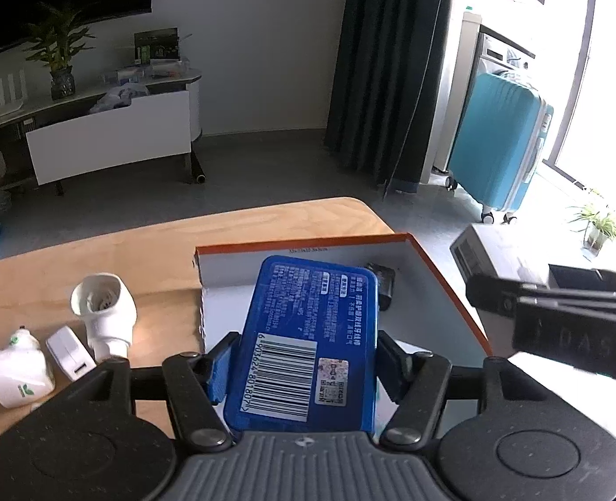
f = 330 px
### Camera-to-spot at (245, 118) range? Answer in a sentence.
From the lens, the spot at (245, 118) is about 153.1 cm away.

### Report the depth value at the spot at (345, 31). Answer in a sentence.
Looking through the camera, the spot at (345, 31) is about 128.4 cm away.

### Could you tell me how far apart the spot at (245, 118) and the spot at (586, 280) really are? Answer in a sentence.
The spot at (586, 280) lies at a distance from the spot at (245, 118) of about 161.3 cm.

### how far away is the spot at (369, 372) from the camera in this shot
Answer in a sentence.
From the lens, the spot at (369, 372) is about 12.3 cm away.

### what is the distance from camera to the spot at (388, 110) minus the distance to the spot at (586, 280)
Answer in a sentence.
The depth of the spot at (388, 110) exceeds that of the spot at (586, 280) by 103.7 cm.

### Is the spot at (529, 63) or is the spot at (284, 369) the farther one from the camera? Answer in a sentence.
Of the spot at (529, 63) and the spot at (284, 369), the one farther from the camera is the spot at (529, 63).

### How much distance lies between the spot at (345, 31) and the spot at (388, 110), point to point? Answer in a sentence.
From the spot at (345, 31) to the spot at (388, 110) it is 50.2 cm.

